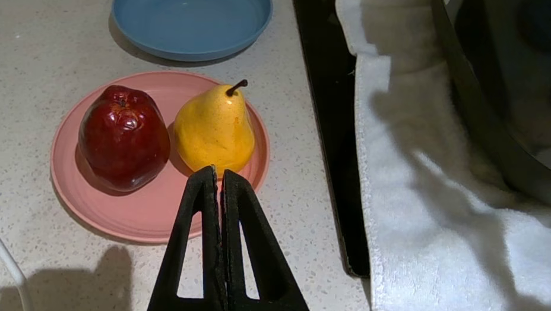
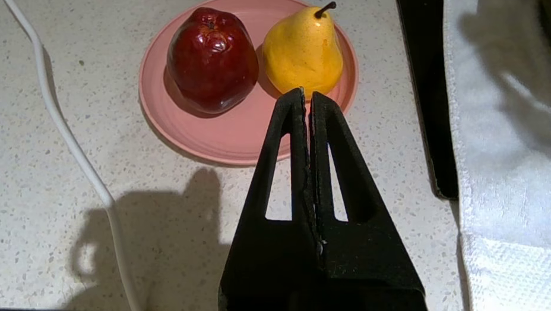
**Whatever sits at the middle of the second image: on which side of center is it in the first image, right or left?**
Left.

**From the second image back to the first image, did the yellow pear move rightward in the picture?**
No.

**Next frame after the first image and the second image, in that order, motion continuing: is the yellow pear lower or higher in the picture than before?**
Higher.

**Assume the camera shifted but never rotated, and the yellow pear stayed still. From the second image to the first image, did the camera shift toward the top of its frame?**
Yes.

